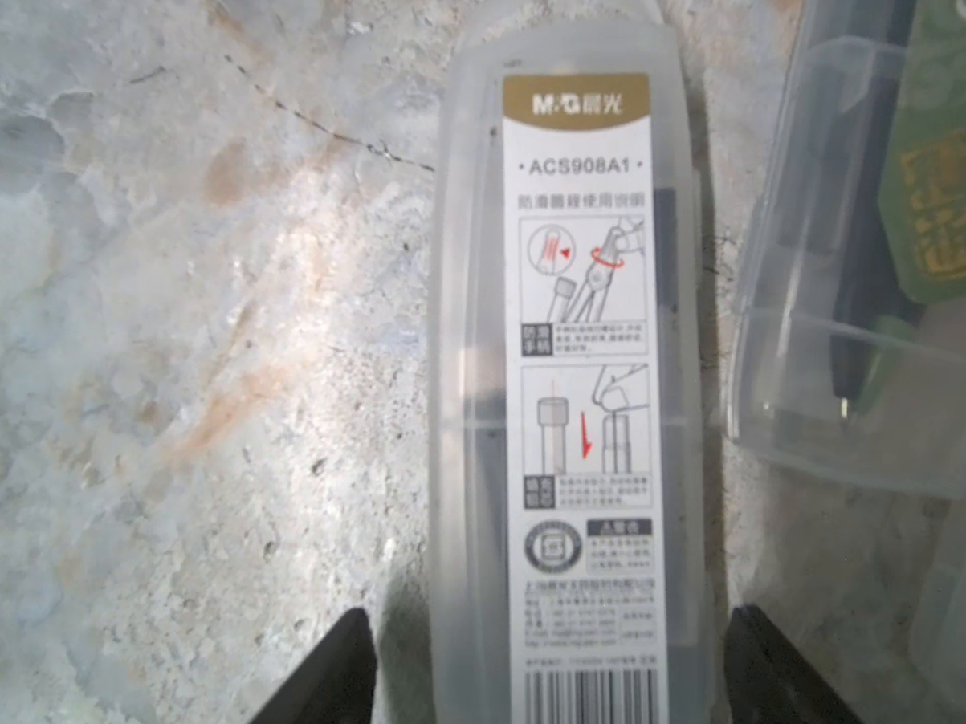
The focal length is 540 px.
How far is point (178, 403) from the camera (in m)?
0.107
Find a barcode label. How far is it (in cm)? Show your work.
Pixel: (590, 704)
Endpoints: (524, 706), (657, 702)
Size in pixels = √((657 - 524)² + (706 - 702)²) = 133 px
Real size ≈ 2.2 cm
Depth = focal length · real size / size in pixels = 540 · 2.2 / 133 = 8.9 cm
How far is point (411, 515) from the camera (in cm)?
10.5
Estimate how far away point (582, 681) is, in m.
0.088
